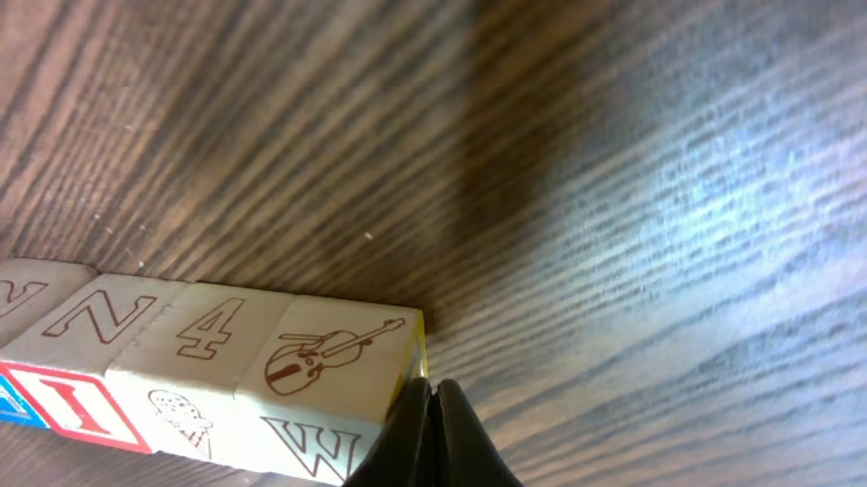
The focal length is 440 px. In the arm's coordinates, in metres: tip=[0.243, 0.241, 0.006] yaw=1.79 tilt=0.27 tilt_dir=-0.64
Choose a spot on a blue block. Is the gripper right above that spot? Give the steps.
Blue block: at (31, 420)
Going straight down, the gripper lands at: (441, 351)
Offset right in the picture ≈ -0.100 m
Offset up in the picture ≈ -0.018 m
Picture right, in the arm's axes = (cos(yaw), sin(yaw)) = (cos(1.79), sin(1.79)) = (-0.217, 0.976)
Picture up, in the arm's axes = (-sin(yaw), cos(yaw)) = (-0.976, -0.217)
Move = offset right * picture right + offset up * picture up = -0.100 * (-0.217, 0.976) + (-0.018) * (-0.976, -0.217) = (0.039, -0.094) m
Goal = tip + move = (0.243, 0.241) + (0.039, -0.094) = (0.282, 0.147) m
Distance to move = sqrt(0.039^2 + (-0.094)^2) = 0.102 m
Lined up (within 0.02 m)? 0.102 >= 0.02, so no
